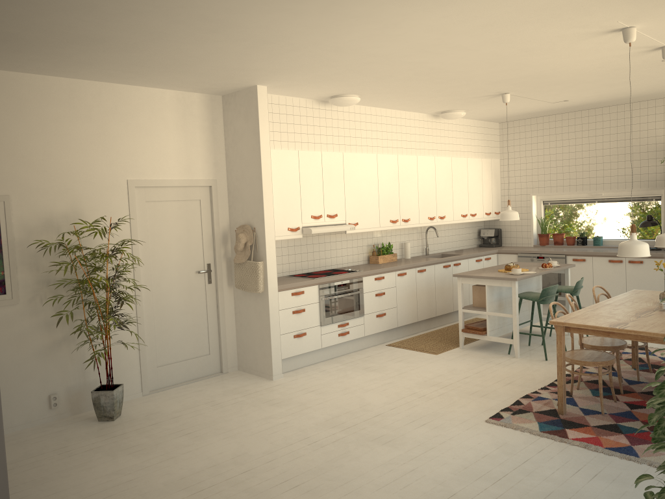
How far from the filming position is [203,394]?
5395 millimetres

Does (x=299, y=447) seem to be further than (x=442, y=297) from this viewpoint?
No

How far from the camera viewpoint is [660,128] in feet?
24.7

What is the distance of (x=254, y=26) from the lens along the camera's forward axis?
12.4ft

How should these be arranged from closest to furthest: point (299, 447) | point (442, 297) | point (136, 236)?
point (299, 447), point (136, 236), point (442, 297)

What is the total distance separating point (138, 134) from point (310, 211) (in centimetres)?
199

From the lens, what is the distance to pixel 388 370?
19.3ft

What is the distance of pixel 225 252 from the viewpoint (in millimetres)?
6040

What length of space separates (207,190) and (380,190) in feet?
7.52

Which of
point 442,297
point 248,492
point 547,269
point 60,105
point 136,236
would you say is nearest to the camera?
point 248,492

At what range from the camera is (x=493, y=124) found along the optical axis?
29.7ft

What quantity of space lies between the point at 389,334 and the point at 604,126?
4.23 m

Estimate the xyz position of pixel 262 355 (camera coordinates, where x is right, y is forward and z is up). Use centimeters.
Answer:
(-71, 583, -111)

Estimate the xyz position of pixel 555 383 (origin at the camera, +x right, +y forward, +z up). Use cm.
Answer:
(201, 519, -124)

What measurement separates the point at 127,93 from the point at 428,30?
285cm

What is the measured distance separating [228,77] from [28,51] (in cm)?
165

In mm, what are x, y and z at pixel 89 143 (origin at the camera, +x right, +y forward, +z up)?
(-2134, 5054, 895)

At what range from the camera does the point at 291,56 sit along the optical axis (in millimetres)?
4555

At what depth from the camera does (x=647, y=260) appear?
724 cm

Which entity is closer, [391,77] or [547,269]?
[391,77]

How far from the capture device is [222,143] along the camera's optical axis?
5.99 m

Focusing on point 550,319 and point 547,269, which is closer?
point 547,269

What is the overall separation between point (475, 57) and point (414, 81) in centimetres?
94
